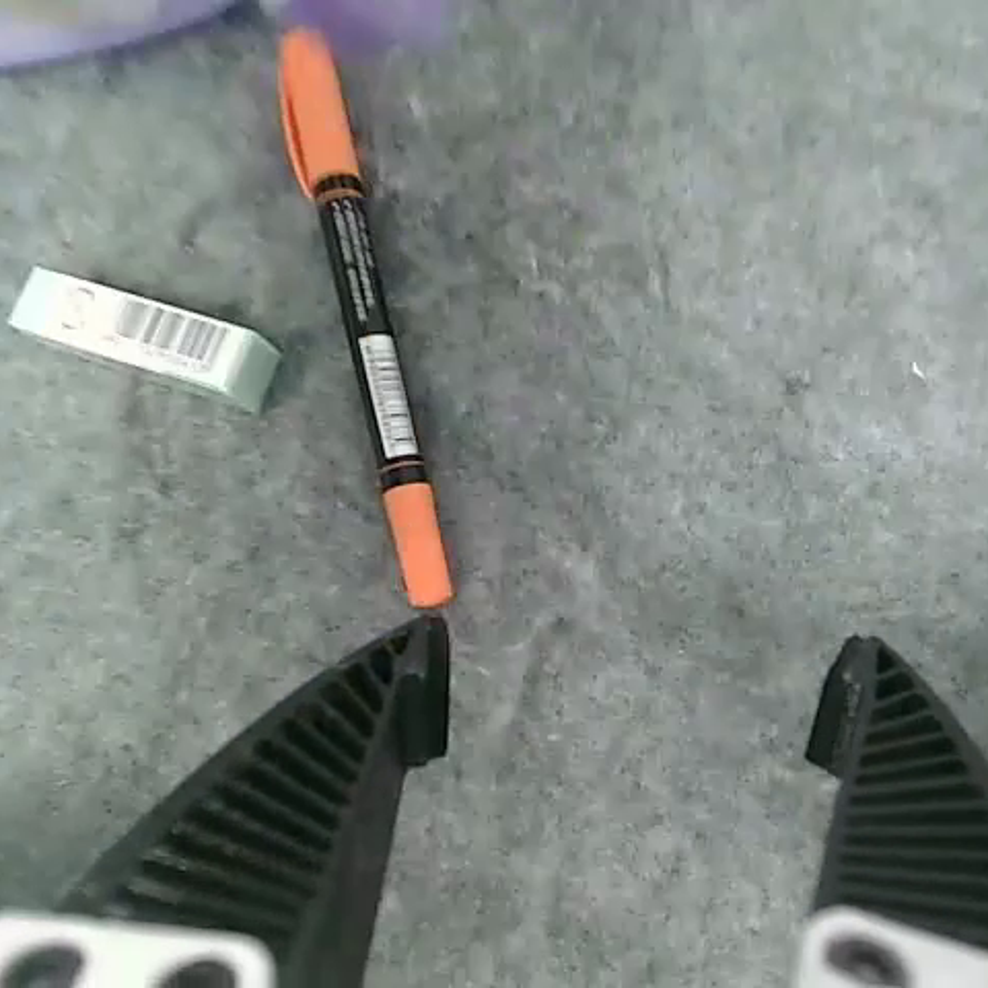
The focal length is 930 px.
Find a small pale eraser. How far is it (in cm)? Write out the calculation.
Pixel: (147, 340)
Edge pixels: (20, 290), (273, 378)
Apparent size = sqrt((273 - 20)^2 + (378 - 290)^2) = 268 px
Actual size ≈ 6.2 cm
Distance from the camera = focal length * actual size / apparent size = 930 * 6.2 / 268 = 21.5 cm
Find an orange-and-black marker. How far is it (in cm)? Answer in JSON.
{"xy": [365, 350], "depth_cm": 20.6}
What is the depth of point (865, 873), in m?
0.085
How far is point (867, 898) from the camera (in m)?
0.082
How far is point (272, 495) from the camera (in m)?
0.212
